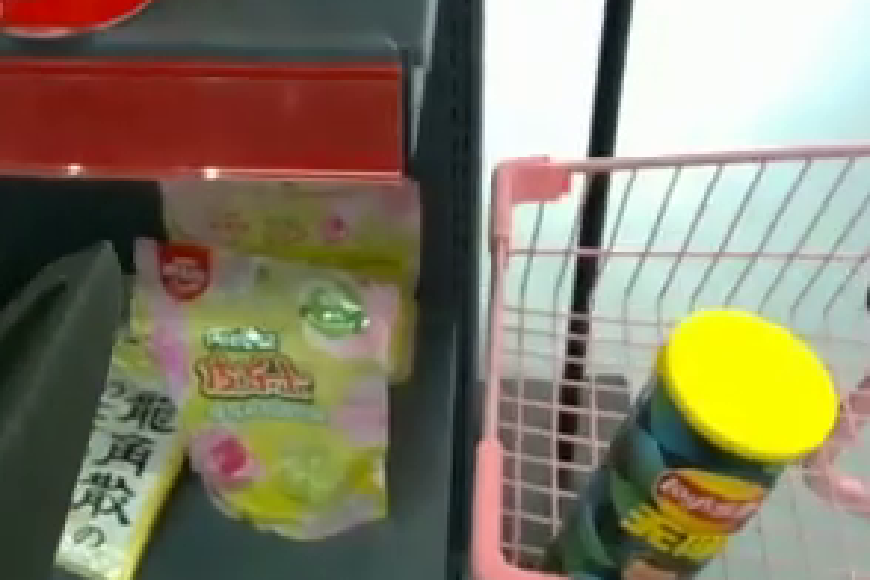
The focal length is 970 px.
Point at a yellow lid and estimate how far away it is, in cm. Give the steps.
Pixel: (747, 380)
Edges: (674, 329), (821, 440)
Size in the image = sqrt((821 - 674)^2 + (440 - 329)^2) = 184 px
Real size ≈ 6.8 cm
Distance from the camera = focal length * real size / size in the image = 970 * 6.8 / 184 = 35.8 cm
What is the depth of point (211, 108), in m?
0.337
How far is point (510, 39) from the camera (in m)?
1.930
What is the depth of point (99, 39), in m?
0.334
